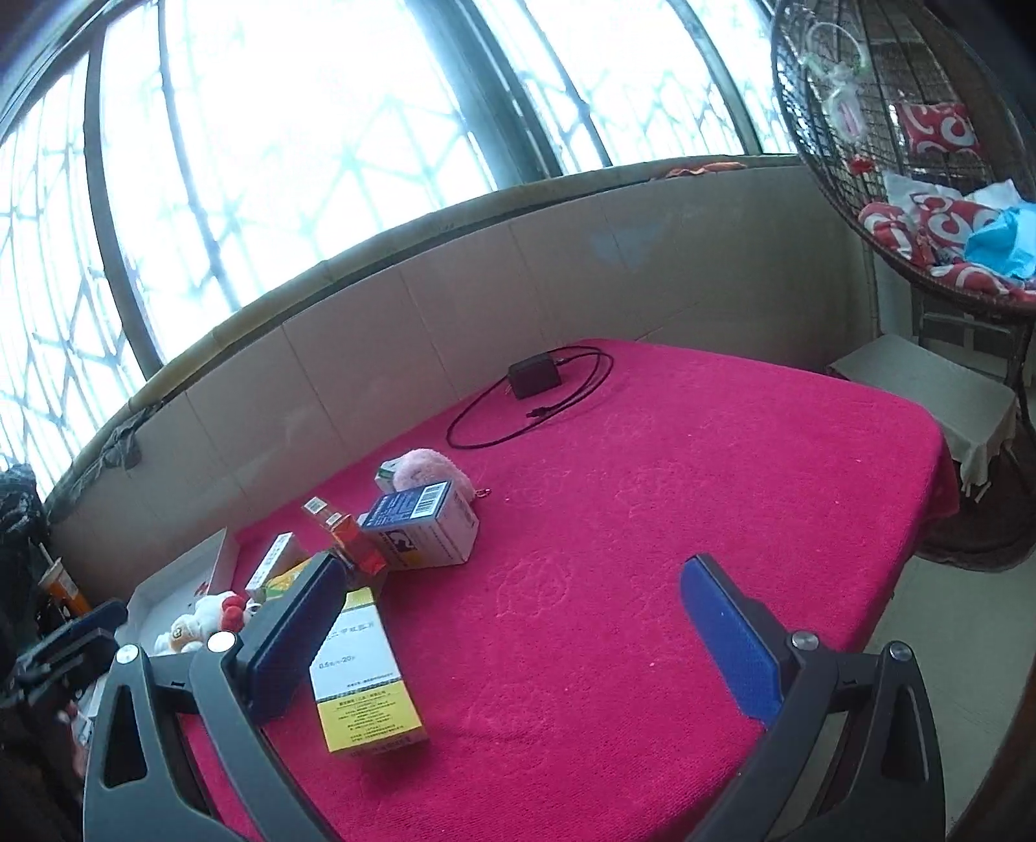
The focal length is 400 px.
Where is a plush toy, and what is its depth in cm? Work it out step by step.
Pixel: (422, 466)
Edges: (394, 466), (469, 479)
Apparent span = √((469 - 394)² + (479 - 466)²) = 76 px
Physical span ≈ 6.9 cm
Distance = focal length × physical span / apparent span = 400 × 6.9 / 76 = 36.3 cm
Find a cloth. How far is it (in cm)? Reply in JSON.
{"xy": [577, 708], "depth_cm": 17.1}
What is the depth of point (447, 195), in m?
0.757
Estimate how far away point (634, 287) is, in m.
0.731
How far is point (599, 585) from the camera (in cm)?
24.1
